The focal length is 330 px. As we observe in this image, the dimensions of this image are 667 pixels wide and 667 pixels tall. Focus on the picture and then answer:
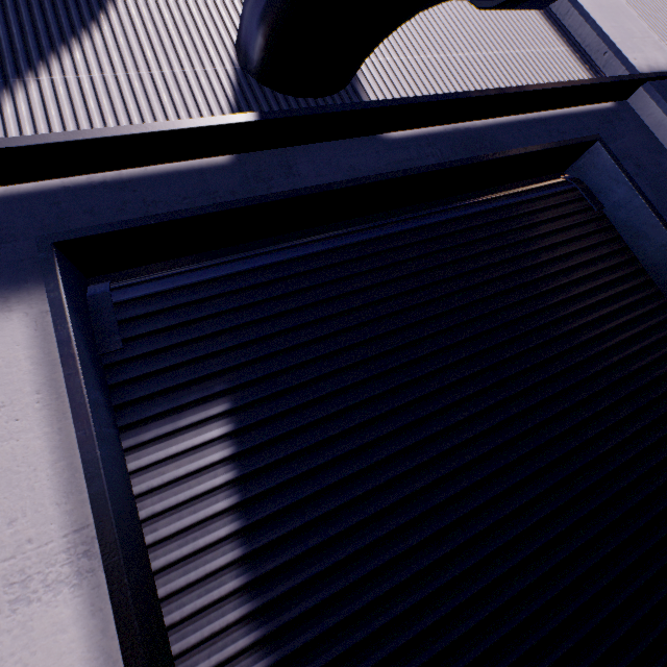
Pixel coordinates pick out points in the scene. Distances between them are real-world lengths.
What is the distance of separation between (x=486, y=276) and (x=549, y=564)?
7.23 feet

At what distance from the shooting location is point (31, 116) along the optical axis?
2273 millimetres

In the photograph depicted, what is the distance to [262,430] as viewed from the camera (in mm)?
2170

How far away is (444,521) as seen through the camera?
2.21m

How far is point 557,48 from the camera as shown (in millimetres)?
4066

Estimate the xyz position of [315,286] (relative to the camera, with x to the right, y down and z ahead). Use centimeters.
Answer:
(-14, -37, 261)

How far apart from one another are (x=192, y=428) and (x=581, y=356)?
3176mm

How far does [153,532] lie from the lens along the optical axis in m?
1.87

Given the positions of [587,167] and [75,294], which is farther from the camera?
[587,167]

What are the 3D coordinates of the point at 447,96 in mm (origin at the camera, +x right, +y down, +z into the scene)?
(982, -2040, 2869)

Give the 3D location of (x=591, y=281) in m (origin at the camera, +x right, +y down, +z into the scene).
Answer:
(2.51, -0.50, 3.24)

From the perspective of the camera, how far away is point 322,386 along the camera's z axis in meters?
2.35

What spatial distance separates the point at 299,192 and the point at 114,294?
1.48 metres

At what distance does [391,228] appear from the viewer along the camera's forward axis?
297 cm

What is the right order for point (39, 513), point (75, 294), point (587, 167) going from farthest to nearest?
point (587, 167), point (75, 294), point (39, 513)

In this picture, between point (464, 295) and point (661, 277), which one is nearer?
point (464, 295)

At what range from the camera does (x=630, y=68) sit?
3.89 m

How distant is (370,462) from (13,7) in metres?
4.33

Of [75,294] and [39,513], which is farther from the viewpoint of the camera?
[75,294]

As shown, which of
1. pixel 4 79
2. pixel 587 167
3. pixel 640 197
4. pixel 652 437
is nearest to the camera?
pixel 4 79

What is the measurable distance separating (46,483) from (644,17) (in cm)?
869

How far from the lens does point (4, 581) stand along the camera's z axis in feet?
4.82

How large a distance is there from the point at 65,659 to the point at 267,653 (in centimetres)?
93
